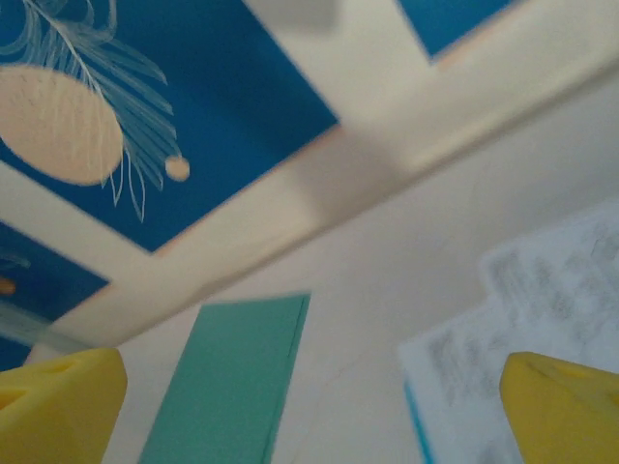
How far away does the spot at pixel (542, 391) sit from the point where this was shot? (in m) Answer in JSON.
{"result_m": 0.08}
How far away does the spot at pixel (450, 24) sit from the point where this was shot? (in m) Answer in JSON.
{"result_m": 0.41}
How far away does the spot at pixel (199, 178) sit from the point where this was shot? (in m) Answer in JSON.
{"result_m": 0.56}
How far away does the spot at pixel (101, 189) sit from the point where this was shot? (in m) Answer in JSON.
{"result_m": 0.58}
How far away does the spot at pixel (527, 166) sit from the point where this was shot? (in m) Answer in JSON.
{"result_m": 0.42}
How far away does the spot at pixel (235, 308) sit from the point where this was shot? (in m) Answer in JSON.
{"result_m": 0.64}
